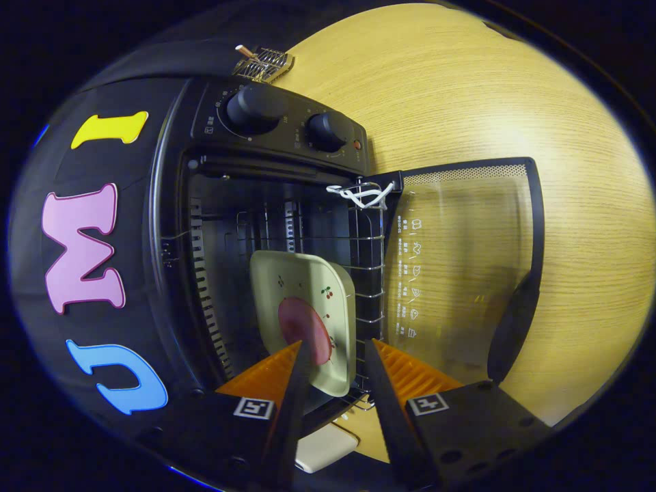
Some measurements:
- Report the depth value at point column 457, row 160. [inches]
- Its depth is about 6.5in.
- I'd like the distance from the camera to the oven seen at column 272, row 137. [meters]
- It's about 0.121m away.
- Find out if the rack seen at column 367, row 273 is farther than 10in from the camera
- Nope.
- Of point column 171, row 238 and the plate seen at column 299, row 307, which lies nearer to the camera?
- Pretty sure it's point column 171, row 238.
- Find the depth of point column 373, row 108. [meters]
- Looks like 0.210m.
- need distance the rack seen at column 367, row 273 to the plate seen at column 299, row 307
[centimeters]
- Roughly 6.9cm.
